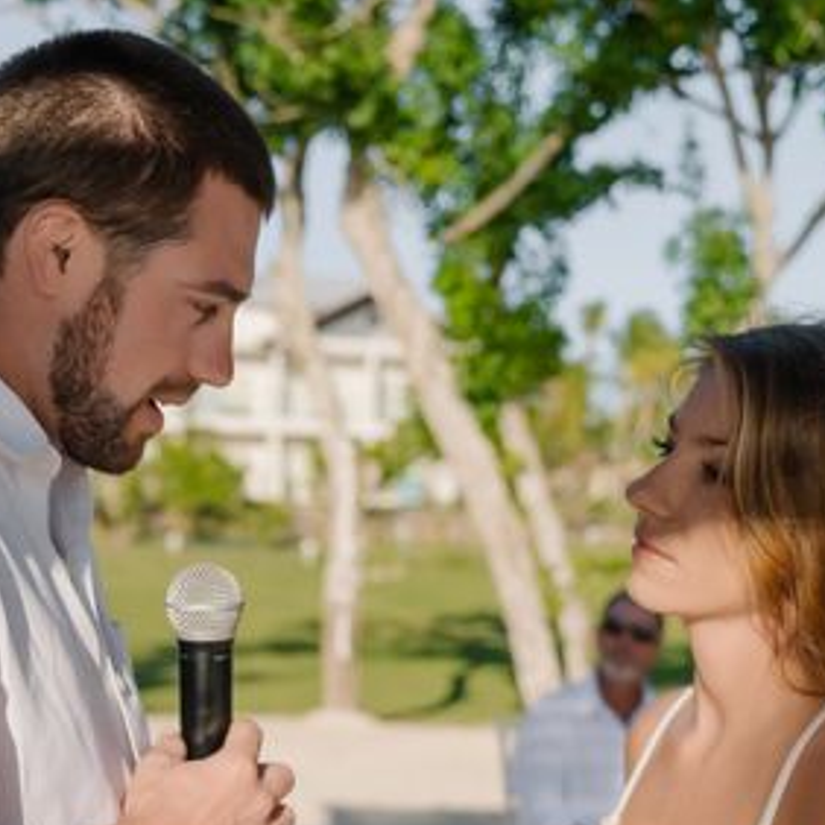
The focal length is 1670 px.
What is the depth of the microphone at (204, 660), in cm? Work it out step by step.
Edges: (204, 561), (204, 759)
Physical size across the line of sight ≈ 25.3 cm
Apparent size = 759 - 561 = 198 px
Depth = focal length × physical size / apparent size = 1670 × 25.3 / 198 = 213.4 cm
